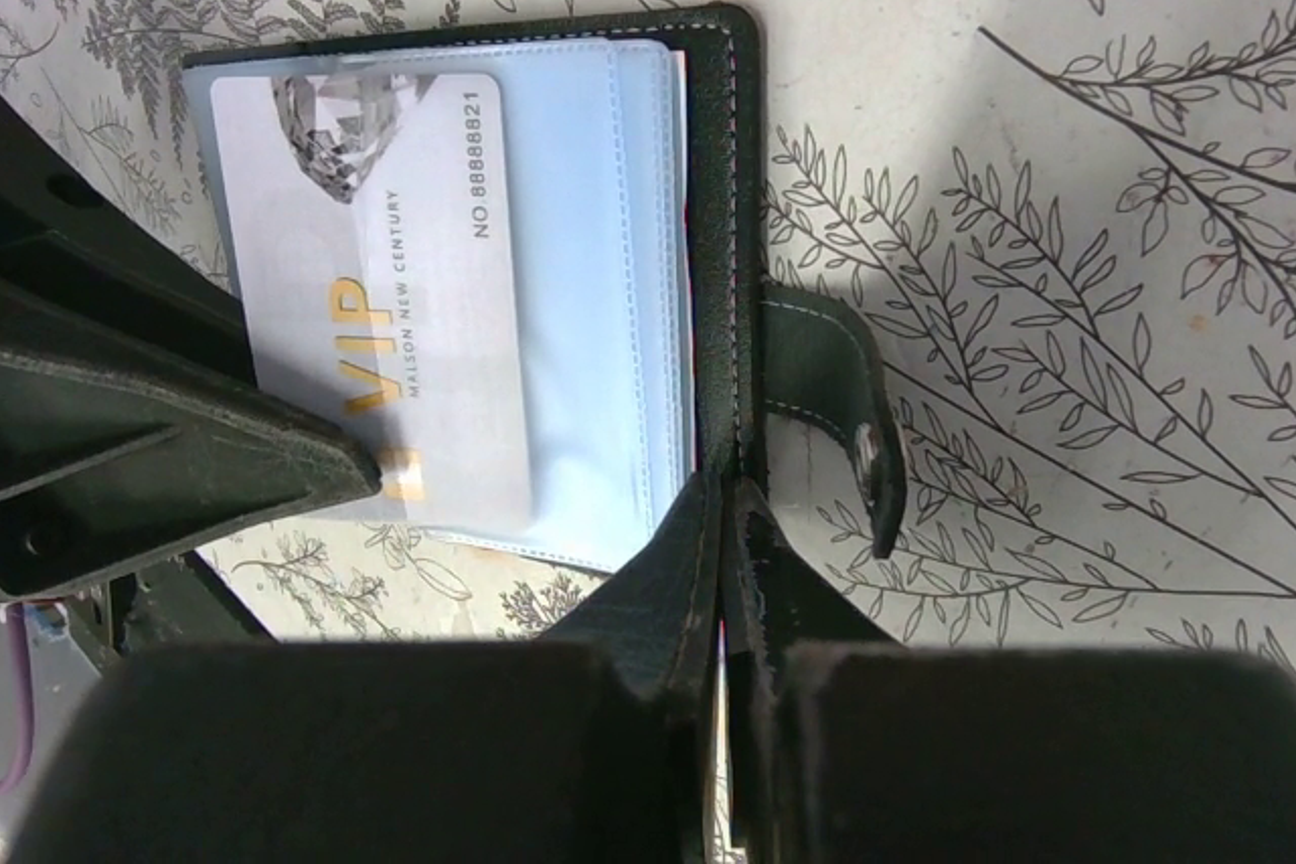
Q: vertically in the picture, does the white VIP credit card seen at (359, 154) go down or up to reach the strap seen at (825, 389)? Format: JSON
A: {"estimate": "down"}
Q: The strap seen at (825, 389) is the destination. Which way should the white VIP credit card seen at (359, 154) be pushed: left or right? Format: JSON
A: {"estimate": "right"}
